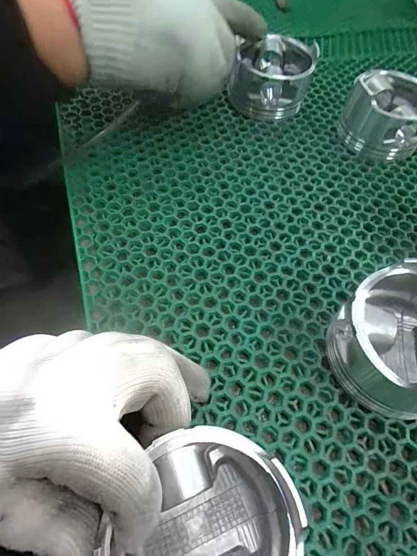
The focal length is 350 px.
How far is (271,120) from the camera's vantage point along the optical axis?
34.5 cm

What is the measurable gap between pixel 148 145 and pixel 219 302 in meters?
0.166

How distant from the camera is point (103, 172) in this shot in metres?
0.296

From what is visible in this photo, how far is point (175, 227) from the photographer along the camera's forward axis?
0.892 feet

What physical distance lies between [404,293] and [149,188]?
20.6cm

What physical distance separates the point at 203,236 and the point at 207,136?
117mm

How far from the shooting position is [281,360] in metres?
0.223

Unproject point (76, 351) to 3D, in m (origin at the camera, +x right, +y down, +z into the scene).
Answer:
(-0.061, 0.034, 0.161)

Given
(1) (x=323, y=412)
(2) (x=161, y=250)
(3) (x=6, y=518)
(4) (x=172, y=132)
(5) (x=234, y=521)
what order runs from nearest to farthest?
(3) (x=6, y=518), (5) (x=234, y=521), (1) (x=323, y=412), (2) (x=161, y=250), (4) (x=172, y=132)

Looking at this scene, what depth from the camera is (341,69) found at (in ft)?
1.340

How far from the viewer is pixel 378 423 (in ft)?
0.680

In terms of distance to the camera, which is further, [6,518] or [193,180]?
[193,180]

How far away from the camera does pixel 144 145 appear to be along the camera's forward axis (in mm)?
314

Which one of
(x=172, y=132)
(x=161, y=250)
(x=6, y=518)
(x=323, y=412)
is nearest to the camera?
(x=6, y=518)

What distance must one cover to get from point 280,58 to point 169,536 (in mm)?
401

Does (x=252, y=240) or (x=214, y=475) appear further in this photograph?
(x=252, y=240)

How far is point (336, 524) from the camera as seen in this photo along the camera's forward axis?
0.591ft

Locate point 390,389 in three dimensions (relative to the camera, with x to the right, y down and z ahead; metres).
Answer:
(0.102, 0.063, 0.195)

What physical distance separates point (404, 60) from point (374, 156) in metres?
0.197

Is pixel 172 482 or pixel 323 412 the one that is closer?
pixel 172 482

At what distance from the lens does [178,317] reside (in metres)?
0.234

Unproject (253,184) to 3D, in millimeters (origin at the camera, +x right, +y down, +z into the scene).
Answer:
(39, -81, 301)

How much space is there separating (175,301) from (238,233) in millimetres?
77
